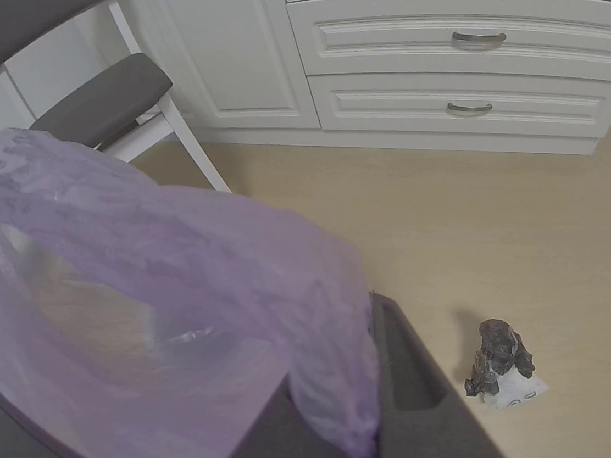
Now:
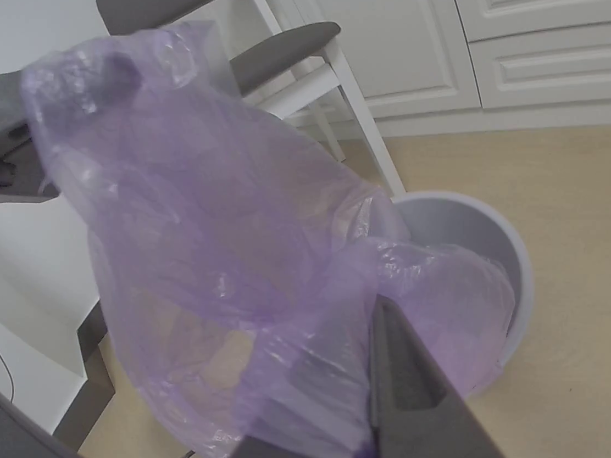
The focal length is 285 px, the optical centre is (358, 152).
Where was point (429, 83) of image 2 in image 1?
[275, 104]
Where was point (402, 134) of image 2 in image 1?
[253, 142]
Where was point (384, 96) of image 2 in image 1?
[237, 110]
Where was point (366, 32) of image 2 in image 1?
[218, 54]
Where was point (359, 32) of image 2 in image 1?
[213, 53]
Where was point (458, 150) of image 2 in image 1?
[300, 163]
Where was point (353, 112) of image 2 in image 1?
[188, 151]
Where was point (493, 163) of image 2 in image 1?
[326, 179]
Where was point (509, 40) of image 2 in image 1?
[342, 77]
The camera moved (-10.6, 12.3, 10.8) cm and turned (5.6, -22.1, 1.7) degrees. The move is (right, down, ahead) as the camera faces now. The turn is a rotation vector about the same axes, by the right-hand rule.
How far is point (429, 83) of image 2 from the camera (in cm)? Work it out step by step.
Match in image 1: (275, 104)
Lens distortion: small
Corrected for the turn = (275, 104) rotated by (-5.6, 22.1, -1.7) degrees = (387, 135)
Shift in y = 135 - 83 = 52 px
Pixels from centre = 135 - 152 = -17 px
Depth = (focal length × move down - pixels from centre × move ahead) / shift = (285 × 12.3 - (-17) × 10.8) / 52 = (3505.5 - (-183.6)) / 52 = 3689.1 / 52 = 70.9 cm
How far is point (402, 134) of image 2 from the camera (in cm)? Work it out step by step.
Match in image 1: (253, 142)
Lens distortion: small
Corrected for the turn = (253, 142) rotated by (-5.6, 22.1, -1.7) degrees = (367, 171)
Shift in y = 171 - 134 = 37 px
Pixels from centre = 171 - 152 = 19 px
Depth = (focal length × move down - pixels from centre × move ahead) / shift = (285 × 12.3 - 19 × 10.8) / 37 = (3505.5 - 205.2) / 37 = 3300.3 / 37 = 89.2 cm
